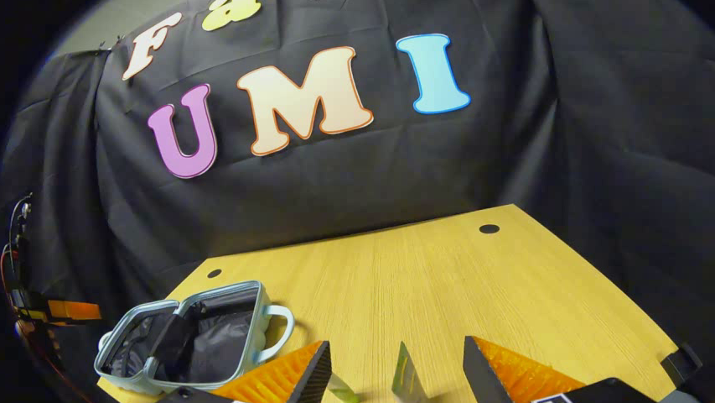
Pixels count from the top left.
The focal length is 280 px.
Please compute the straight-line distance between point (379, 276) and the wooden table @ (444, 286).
15.3 centimeters
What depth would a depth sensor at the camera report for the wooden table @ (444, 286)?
47.2 centimeters
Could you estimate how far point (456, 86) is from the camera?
70.7 centimeters
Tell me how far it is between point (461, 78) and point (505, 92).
15.2 centimeters
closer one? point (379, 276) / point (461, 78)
point (379, 276)
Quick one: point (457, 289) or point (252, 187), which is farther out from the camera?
point (252, 187)
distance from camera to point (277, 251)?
84.4 centimeters
